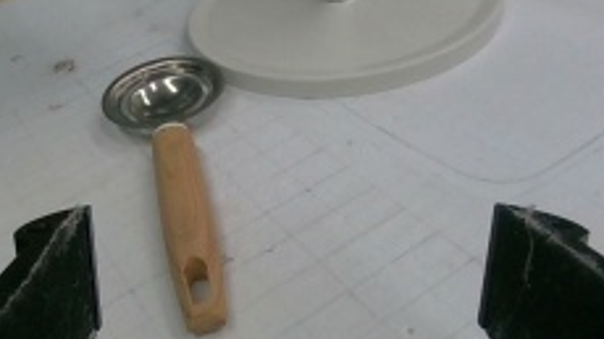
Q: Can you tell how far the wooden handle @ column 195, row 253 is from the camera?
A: It's 0.233 m away.
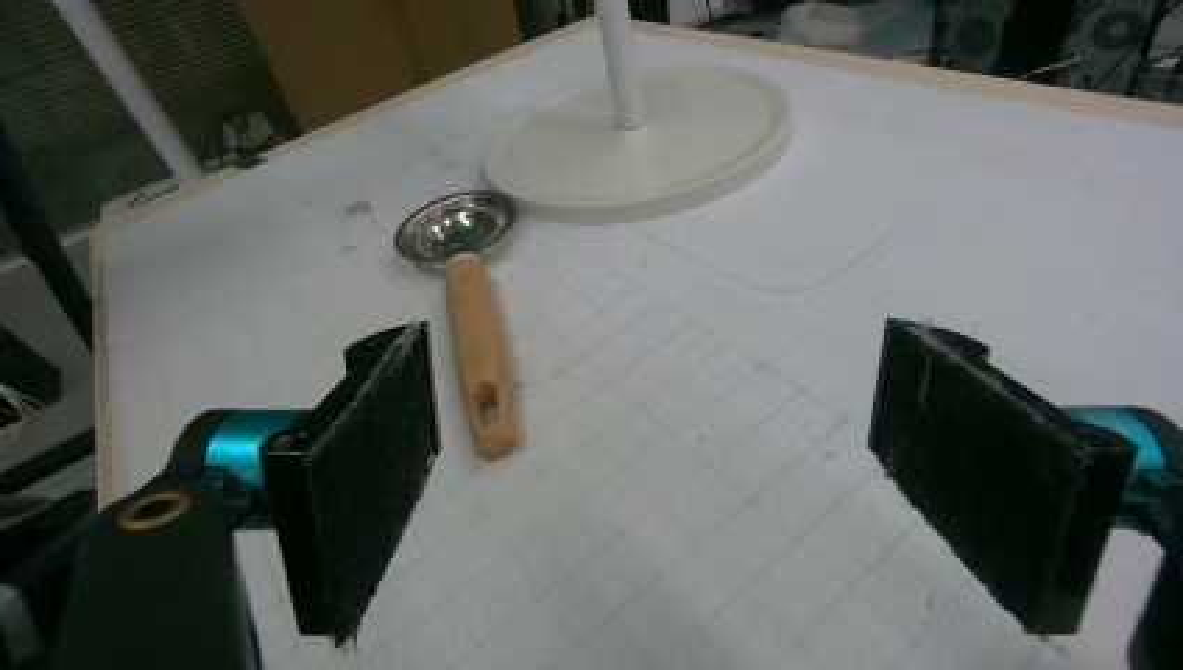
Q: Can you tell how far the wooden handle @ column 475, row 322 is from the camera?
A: It's 0.269 m away.
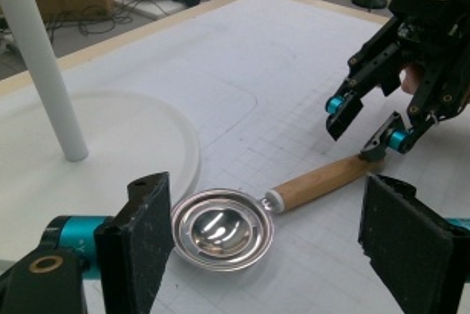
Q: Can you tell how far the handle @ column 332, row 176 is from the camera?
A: It's 0.270 m away.
